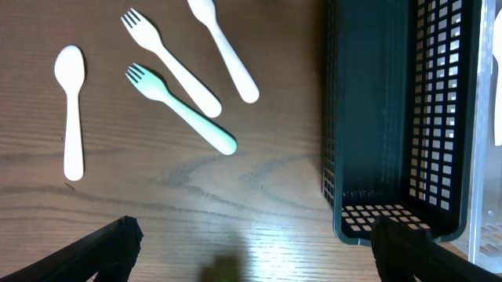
Input: Homework: given the wrist camera view, must the robot's hand move up or down to point directly at the white fork at pixel (142, 30)?
A. down
B. up
Output: B
Input: the move, not forward, that aims the claw at the white spoon at pixel (68, 66)?
A. 216 mm to the left, 20 mm down
B. 216 mm to the right, 20 mm up
C. 216 mm to the left, 20 mm up
D. 216 mm to the right, 20 mm down
Output: C
Input: In this wrist-cam shot, is the white fork at pixel (142, 30) on the left or the right side of the fingers?
A. right
B. left
Output: B
Input: Sideways distance, fingertips to the white handle at pixel (74, 156)?
A. 218 mm to the right
B. 218 mm to the left
Output: B
